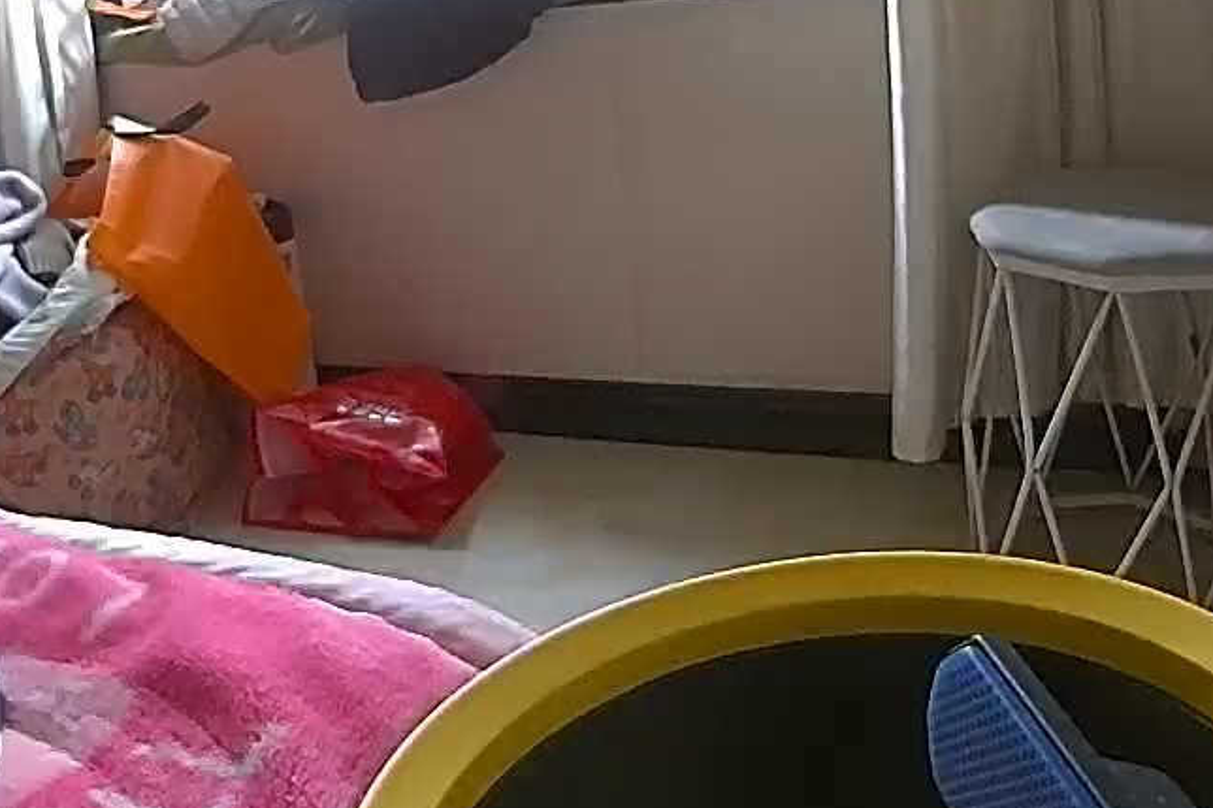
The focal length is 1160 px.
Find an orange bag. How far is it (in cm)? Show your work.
Pixel: (202, 258)
Opposite edges: (109, 166), (312, 346)
Size in pixels = sqrt((312 - 109)^2 + (346 - 166)^2) = 271 px
Physical size ≈ 40.1 cm
Distance from the camera = focal length * physical size / size in pixels = 1160 * 40.1 / 271 = 171.6 cm
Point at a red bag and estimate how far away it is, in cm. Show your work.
Pixel: (370, 447)
Opposite edges: (253, 444), (500, 460)
Size in pixels = sqrt((500 - 253)^2 + (460 - 444)^2) = 248 px
Physical size ≈ 35.3 cm
Distance from the camera = focal length * physical size / size in pixels = 1160 * 35.3 / 248 = 165.1 cm
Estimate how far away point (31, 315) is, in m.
1.503
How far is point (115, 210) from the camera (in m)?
1.539
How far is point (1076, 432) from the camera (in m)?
1.312
